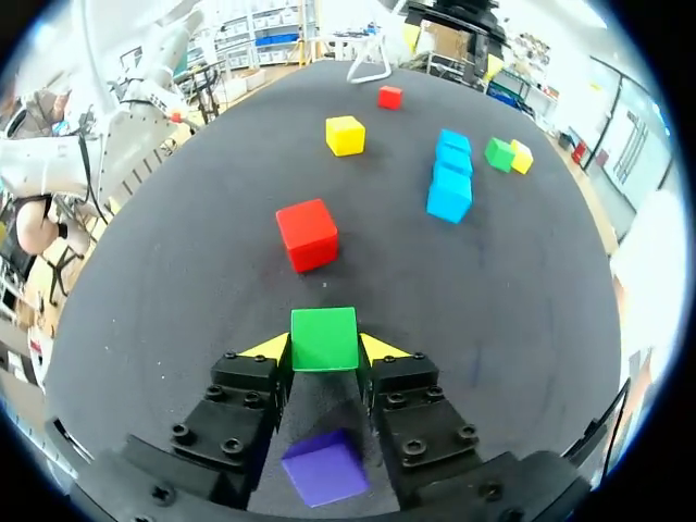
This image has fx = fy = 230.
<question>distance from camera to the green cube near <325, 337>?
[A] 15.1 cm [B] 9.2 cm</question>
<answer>[B]</answer>
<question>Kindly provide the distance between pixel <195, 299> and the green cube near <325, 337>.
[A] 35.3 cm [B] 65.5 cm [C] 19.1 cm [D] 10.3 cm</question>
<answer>[D]</answer>
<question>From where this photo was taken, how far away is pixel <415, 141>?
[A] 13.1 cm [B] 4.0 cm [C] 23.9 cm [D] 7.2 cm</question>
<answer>[C]</answer>
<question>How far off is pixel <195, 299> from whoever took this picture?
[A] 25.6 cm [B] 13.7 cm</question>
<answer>[B]</answer>
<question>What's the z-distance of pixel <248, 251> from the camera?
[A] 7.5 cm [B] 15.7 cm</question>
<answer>[B]</answer>
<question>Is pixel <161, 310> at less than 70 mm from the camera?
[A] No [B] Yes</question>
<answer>[A]</answer>
